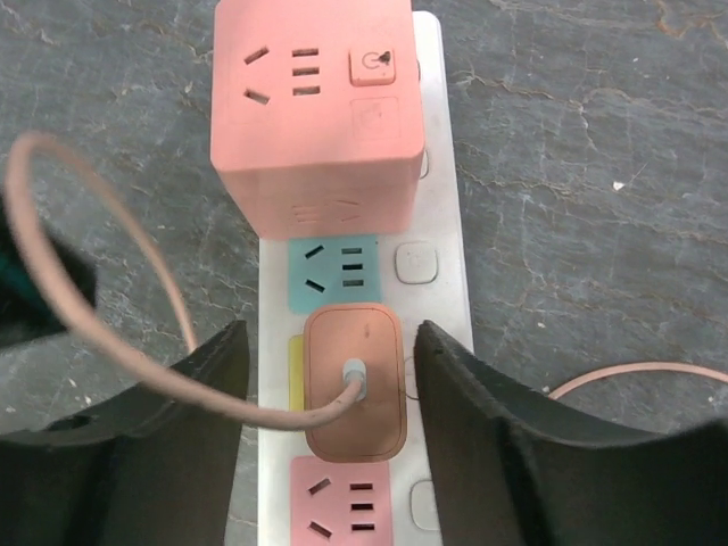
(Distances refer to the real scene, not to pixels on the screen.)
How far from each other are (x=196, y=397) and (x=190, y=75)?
0.667ft

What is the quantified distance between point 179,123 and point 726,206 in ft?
0.83

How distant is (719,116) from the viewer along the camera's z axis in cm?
23.3

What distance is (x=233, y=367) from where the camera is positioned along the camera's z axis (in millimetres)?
121

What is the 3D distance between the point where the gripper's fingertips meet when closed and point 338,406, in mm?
37

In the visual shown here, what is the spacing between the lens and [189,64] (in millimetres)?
244

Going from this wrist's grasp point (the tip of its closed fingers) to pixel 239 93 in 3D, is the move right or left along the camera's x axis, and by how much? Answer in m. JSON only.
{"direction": "left", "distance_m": 0.025}

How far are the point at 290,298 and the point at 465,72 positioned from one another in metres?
0.14

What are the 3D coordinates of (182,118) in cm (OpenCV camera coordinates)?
(-8.9, -7.6, 23.6)

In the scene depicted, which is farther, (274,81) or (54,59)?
(54,59)

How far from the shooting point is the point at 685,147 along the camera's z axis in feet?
0.75

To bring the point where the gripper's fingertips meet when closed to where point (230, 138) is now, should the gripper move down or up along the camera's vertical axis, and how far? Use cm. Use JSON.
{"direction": "up", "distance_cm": 5.4}

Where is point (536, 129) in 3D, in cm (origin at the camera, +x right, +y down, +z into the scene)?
(7.9, -6.7, 23.2)

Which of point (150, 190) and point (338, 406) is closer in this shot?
point (338, 406)

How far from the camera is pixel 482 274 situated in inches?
8.47

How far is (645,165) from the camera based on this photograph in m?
0.23

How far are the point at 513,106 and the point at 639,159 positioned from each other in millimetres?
61

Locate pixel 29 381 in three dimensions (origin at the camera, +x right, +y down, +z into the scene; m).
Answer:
(-0.146, 0.047, 0.205)

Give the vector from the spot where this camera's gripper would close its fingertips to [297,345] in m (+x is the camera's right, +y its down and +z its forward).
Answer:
(-0.014, 0.009, 0.028)

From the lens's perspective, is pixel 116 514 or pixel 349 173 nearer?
pixel 116 514

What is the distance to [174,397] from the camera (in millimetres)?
86

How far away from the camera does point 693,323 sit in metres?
0.21

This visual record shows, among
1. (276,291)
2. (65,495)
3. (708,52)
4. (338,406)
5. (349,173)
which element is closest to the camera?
(65,495)

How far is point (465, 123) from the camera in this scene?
233 millimetres

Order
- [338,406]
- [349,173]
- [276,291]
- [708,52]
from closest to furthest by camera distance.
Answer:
[338,406], [349,173], [276,291], [708,52]

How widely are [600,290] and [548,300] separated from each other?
0.02 m

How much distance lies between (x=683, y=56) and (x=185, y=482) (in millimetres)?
278
